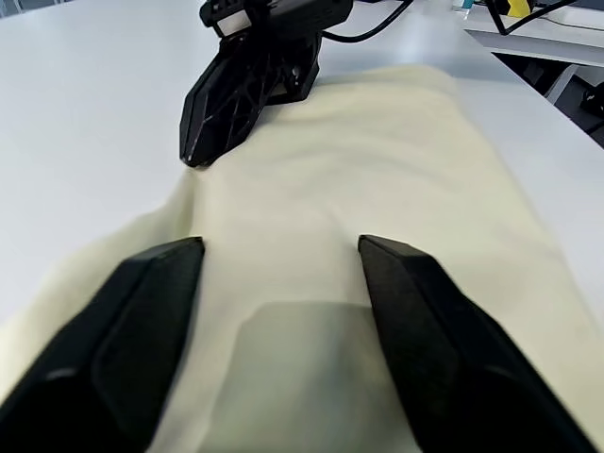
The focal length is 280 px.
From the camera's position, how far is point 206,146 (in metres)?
0.15

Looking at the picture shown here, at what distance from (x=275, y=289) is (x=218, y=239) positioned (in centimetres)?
3.2

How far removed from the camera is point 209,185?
13.2 cm

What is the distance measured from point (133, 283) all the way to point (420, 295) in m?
0.06

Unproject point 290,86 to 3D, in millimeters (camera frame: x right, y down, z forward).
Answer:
(-7, -107, 201)

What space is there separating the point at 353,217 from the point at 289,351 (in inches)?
2.39

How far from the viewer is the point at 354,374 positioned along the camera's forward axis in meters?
0.08

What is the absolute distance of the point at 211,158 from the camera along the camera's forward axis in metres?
0.15

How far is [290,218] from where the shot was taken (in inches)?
4.48

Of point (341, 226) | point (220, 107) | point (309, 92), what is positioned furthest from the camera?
point (309, 92)

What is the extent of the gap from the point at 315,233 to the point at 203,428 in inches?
2.72

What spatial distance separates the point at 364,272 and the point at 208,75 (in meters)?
0.14

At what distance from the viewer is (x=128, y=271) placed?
6.6cm

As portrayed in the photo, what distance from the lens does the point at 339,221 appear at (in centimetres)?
11.5

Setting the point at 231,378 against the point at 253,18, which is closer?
the point at 231,378

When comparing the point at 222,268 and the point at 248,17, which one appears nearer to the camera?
the point at 222,268

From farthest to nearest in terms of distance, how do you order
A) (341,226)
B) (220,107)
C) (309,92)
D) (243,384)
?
(309,92) → (220,107) → (341,226) → (243,384)

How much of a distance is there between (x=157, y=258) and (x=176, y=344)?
0.02 meters

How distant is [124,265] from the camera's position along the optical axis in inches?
2.66

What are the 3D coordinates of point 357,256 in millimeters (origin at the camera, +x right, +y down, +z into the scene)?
(20, 6, 103)

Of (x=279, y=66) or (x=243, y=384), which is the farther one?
(x=279, y=66)

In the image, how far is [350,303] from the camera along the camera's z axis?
0.09 m

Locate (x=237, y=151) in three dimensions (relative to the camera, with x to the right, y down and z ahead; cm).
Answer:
(-3.6, -4.9, 16.2)
